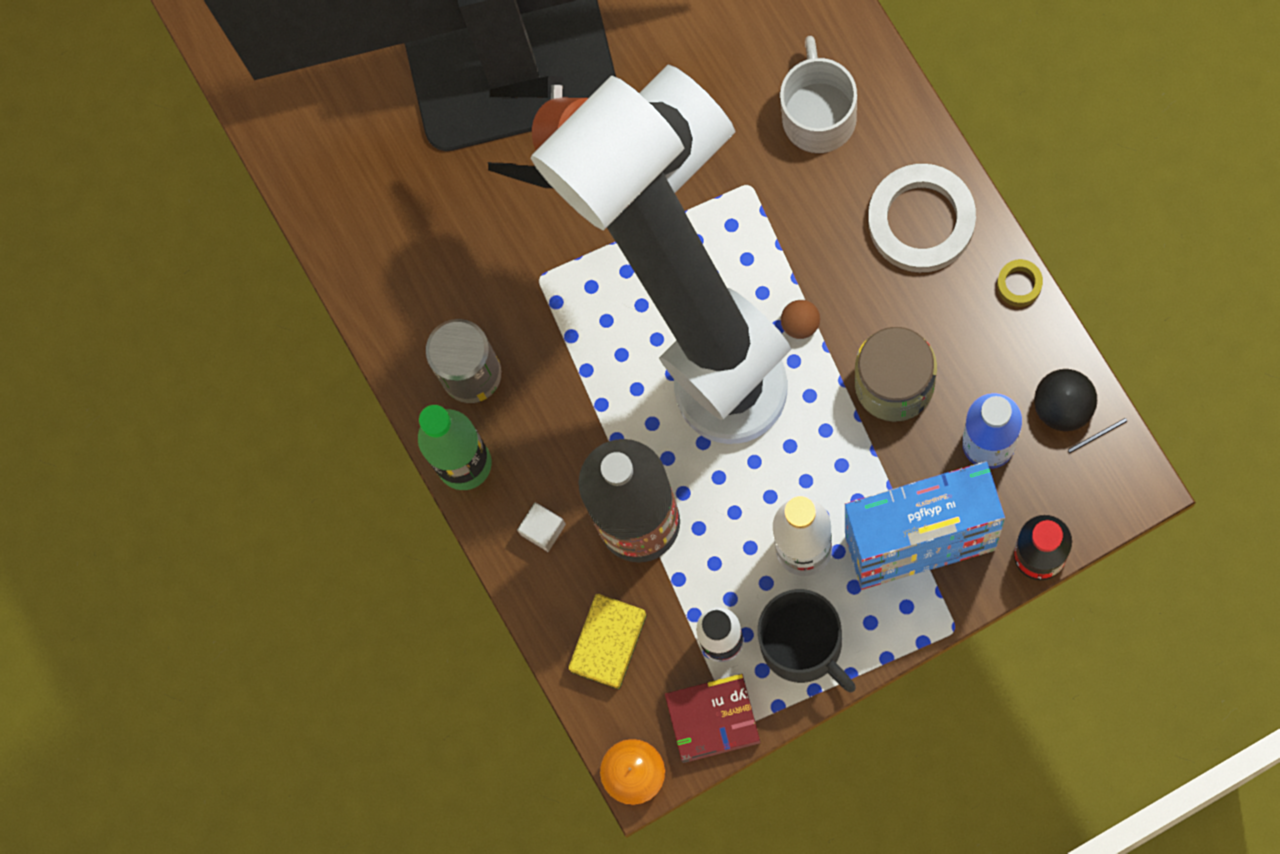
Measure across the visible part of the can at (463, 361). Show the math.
Real size ≈ 6.4 cm
Opposite edges: (437, 376), (490, 346)
Size in pixels = √((490 − 437)² + (376 − 346)²) = 61 px
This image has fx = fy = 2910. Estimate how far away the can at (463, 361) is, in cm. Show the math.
Distance from the camera = focal length × real size / size in pixels = 2910 × 6.4 / 61 = 305.3 cm
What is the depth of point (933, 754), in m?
3.913
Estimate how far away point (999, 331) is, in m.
3.135
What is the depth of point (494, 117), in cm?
321.4
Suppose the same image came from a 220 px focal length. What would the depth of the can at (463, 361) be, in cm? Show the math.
Distance from the camera = focal length × real size / size in pixels = 220 × 6.4 / 61 = 23.1 cm
